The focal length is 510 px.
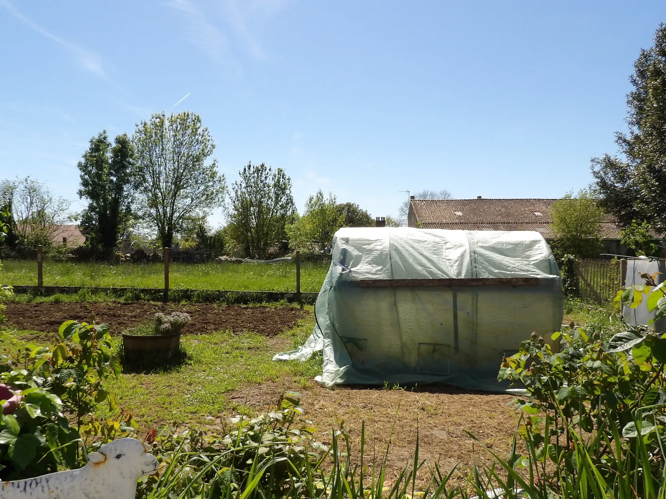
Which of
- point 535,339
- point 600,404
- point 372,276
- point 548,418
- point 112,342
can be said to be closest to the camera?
point 600,404

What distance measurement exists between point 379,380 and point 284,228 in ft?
78.4

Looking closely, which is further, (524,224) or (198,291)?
(524,224)

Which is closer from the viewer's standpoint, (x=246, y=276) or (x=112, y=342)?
(x=112, y=342)

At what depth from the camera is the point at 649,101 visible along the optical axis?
17.2 m

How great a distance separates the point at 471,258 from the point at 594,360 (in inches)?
181

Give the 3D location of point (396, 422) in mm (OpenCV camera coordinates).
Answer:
(591, 1605, 4659)

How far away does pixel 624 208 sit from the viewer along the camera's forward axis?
749 inches

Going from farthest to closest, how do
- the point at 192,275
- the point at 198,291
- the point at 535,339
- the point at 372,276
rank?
the point at 192,275 > the point at 198,291 > the point at 372,276 > the point at 535,339

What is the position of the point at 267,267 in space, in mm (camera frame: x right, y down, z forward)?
(-2134, 601, 16640)

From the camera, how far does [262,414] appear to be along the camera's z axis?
7.33 ft

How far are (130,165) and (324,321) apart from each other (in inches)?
1119

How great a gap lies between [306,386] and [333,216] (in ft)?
76.0

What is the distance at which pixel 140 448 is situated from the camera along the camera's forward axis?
4.60 feet

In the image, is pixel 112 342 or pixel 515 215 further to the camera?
pixel 515 215

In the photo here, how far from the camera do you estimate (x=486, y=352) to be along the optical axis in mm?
6267

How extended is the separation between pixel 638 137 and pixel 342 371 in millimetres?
17315

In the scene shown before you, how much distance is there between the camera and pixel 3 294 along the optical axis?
4733mm

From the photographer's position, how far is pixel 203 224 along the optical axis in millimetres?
33074

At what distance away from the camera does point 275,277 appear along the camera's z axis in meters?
14.9

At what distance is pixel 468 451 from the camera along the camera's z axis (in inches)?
143

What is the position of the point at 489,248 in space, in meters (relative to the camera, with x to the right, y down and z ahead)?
(2.09, -0.01, 6.72)

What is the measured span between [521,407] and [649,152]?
17808 mm
